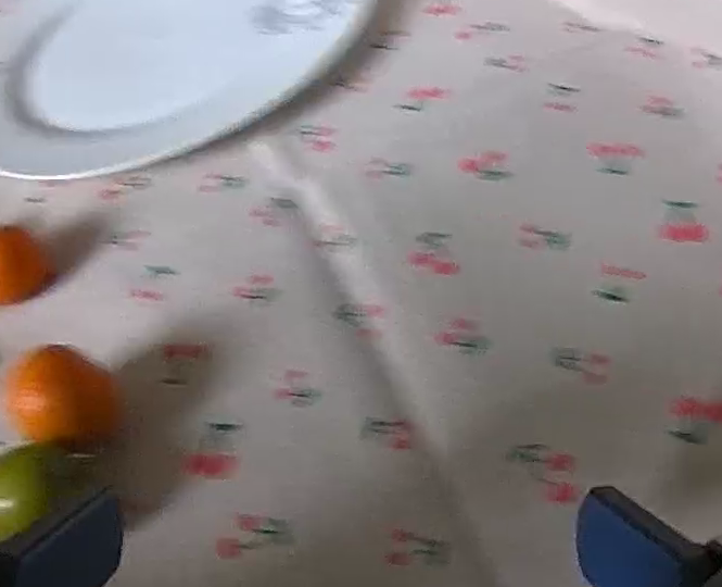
1. I need the actual distance from the point at (181, 484) to the point at (441, 276), not the on-screen one. Answer in millimetres.
It comes to 95 millimetres.
2. Which is the more faraway one, the point at (656, 163) or the point at (181, 484)?
The point at (656, 163) is the farther one.
3. Distance of the point at (300, 298) from the lens (millimetres)?
Looks like 242 millimetres.
4. Which one's further back, the point at (223, 560) or the point at (441, 276)?
The point at (441, 276) lies farther out.
5. is the point at (45, 467) closer than 90 millimetres to the camera
Reply YES or NO.
NO
6. Estimate the real-world distance between the point at (45, 467) and the point at (223, 560). Answer in millimetres.
The distance is about 51 millimetres.
7. So how far away from us is the point at (548, 202) in this picture (millimetres)?
The camera is 247 millimetres from the point at (548, 202).
